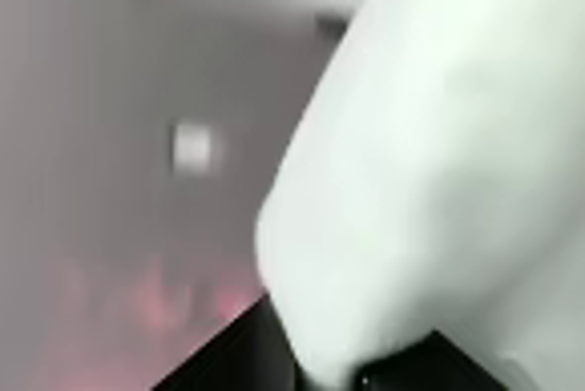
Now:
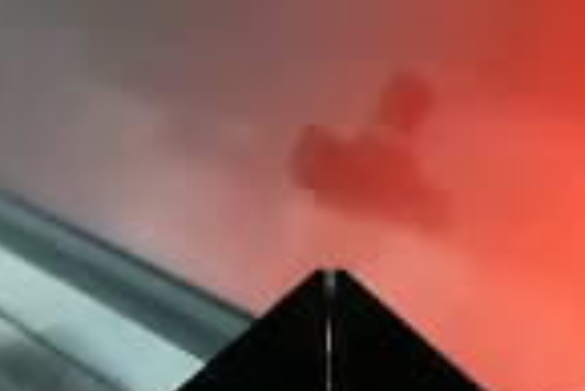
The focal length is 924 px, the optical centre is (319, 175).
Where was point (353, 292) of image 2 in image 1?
on the gripper
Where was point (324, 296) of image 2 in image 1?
on the gripper
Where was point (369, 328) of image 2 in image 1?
on the gripper
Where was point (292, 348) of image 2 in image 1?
on the gripper
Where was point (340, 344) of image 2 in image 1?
on the gripper
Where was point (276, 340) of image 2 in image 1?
on the gripper
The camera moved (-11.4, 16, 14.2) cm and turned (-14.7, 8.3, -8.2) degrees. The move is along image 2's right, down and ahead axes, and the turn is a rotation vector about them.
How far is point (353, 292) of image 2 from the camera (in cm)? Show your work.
Same point in image 1: it moves with the camera, so can't triangulate
Depth by eye ~ 18.5 cm
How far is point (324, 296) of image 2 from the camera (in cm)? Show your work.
Same point in image 1: it moves with the camera, so can't triangulate
Depth by eye ~ 18.1 cm
